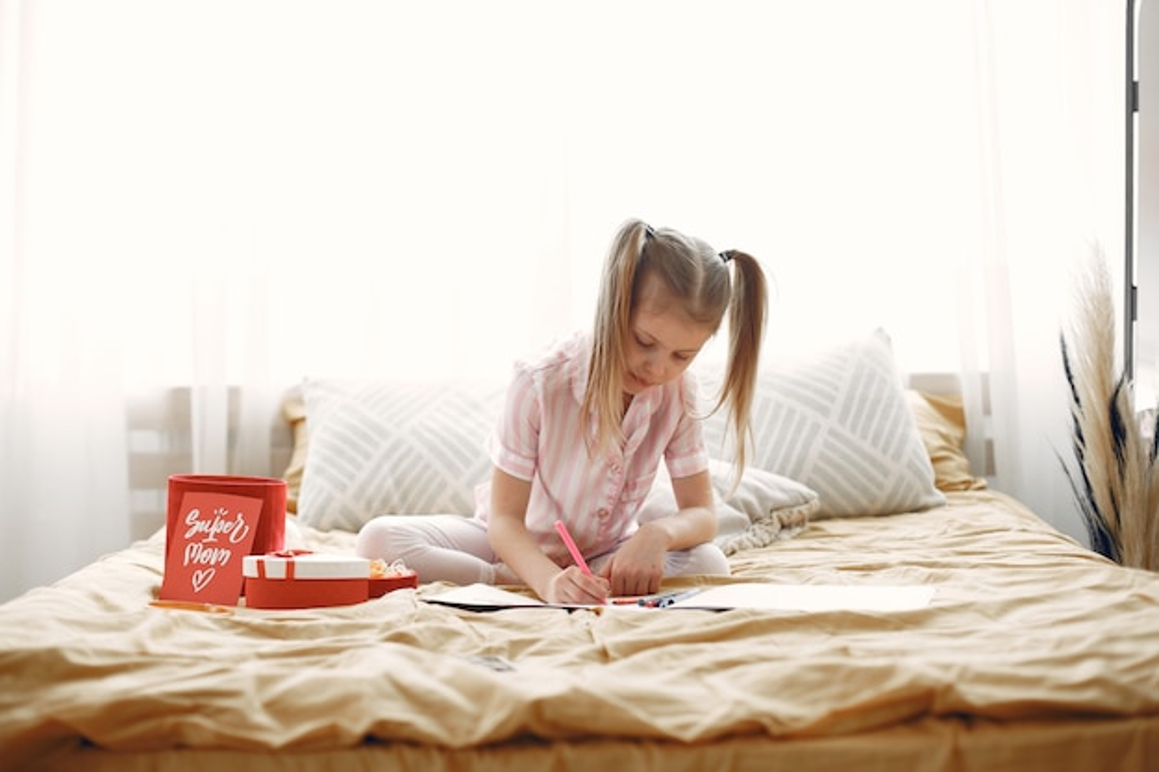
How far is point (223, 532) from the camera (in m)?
1.546
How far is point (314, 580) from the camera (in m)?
1.465
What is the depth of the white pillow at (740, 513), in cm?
217.7
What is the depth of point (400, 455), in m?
2.389
